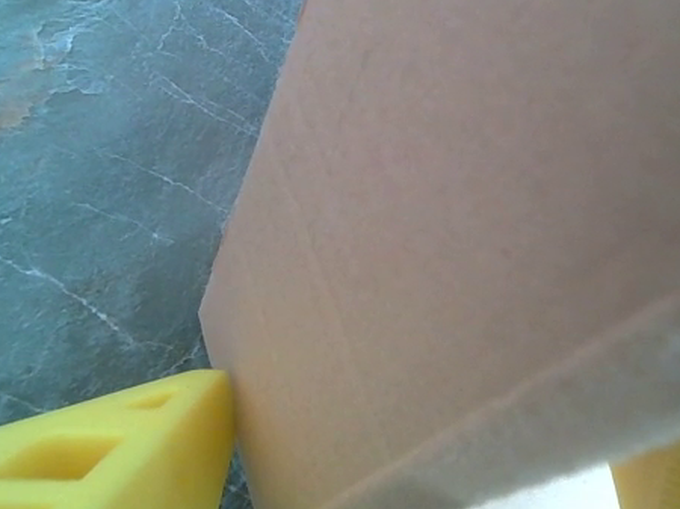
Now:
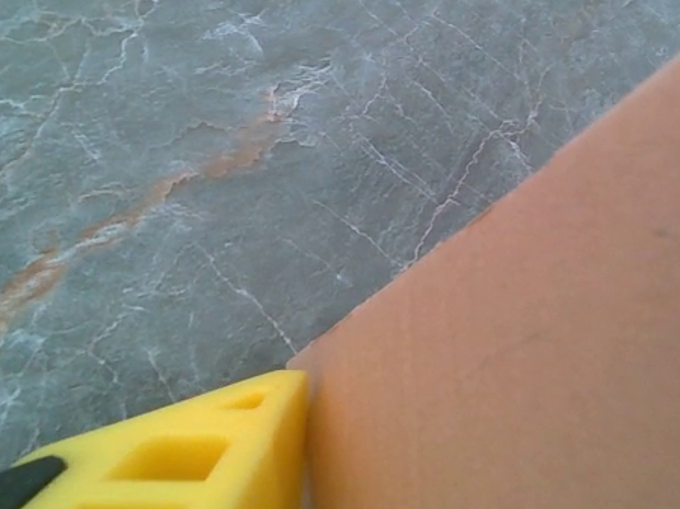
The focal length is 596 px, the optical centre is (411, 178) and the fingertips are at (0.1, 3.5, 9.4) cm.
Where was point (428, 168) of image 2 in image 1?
[244, 102]
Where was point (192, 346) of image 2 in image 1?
out of view
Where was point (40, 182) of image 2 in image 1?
out of view
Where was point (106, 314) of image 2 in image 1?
out of view
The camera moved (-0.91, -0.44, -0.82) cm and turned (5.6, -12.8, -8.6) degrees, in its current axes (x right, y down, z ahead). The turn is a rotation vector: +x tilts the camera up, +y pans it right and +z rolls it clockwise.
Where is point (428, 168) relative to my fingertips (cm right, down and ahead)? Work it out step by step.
Same point in image 1: (244, 102)
Lens distortion: small
With the camera's turn undone = (244, 102) rotated by (-5.6, 12.8, 8.6) degrees = (390, 149)
Parallax in x = 390 − 428 = -38 px
Pixels from centre = 390 − 411 = -21 px
Depth = (focal length × move right − pixels from centre × move ahead) ÷ parallax = (596 × (-0.91) − (-21) × (-0.82)) ÷ (-38) = (-542.36 − 17.22) ÷ (-38) = -559.58 ÷ (-38) = 14.7 cm
Right of the camera = (x − centre x) × depth ÷ focal length = (428 − 411) × 14.7 ÷ 596 = 0.4 cm
Down from the camera = (y − centre y) × depth ÷ focal length = (168 − 178) × 14.7 ÷ 596 = -0.2 cm
From the fingertips = (right, down, depth) − fingertips = (0.4, -0.2, 14.7) − (0.1, 3.5, 9.4) = (0.3, -3.7, 5.3) cm
Would the fingertips close on that exact spot? no
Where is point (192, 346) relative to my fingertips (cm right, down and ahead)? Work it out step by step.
Same point in image 1: out of view, so can't triangulate
Depth ≈ 11.0 cm
Right of the camera = (x − centre x) × depth ÷ focal length = (192 − 411) × 11.0 ÷ 596 = -4.0 cm
Down from the camera = (y − centre y) × depth ÷ focal length = (346 − 178) × 11.0 ÷ 596 = 3.1 cm
From the fingertips = (right, down, depth) − fingertips = (-4.0, 3.1, 11.0) − (0.1, 3.5, 9.4) = (-4.1, -0.4, 1.6) cm
Would the fingertips close on that exact spot? no
